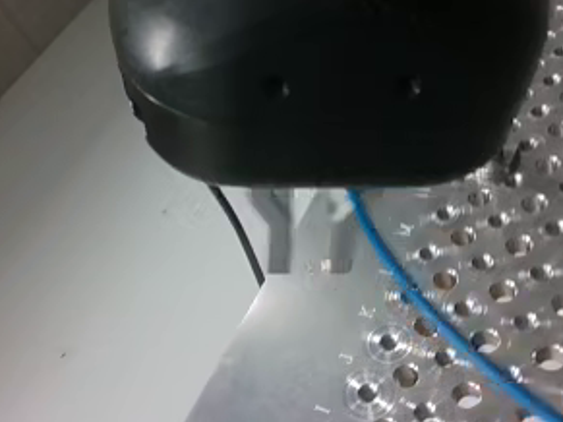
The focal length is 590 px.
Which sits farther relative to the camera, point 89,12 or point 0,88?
point 89,12

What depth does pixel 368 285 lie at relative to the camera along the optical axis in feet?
0.747

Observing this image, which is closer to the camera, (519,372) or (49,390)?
(519,372)

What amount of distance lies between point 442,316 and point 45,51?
2479 millimetres

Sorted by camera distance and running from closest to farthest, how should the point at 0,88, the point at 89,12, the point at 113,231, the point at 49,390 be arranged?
the point at 49,390, the point at 113,231, the point at 0,88, the point at 89,12

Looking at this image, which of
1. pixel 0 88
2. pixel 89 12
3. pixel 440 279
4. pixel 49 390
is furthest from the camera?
pixel 89 12

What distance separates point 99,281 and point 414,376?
1226 millimetres

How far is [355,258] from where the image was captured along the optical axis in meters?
0.239

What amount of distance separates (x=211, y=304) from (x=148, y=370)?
0.172 meters

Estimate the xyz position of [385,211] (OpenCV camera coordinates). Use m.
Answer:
(0.044, 0.000, 0.250)

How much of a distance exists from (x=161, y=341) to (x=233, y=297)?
0.542ft

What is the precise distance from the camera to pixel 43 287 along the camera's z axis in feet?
4.587

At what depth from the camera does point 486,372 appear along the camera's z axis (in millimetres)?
189

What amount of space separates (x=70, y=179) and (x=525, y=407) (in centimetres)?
164.9

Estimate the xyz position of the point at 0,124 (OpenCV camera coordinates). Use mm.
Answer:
(-1001, -307, 2092)

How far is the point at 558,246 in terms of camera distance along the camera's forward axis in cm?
20.9

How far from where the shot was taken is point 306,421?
200mm

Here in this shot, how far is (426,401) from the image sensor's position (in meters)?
0.190

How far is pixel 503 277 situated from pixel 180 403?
91.2 centimetres

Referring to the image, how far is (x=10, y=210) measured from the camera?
1.689 m

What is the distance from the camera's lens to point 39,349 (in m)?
1.260

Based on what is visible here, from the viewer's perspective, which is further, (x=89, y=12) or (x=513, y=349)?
(x=89, y=12)

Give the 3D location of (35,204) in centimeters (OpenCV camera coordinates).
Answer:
(-69.7, -1.9, 165.6)
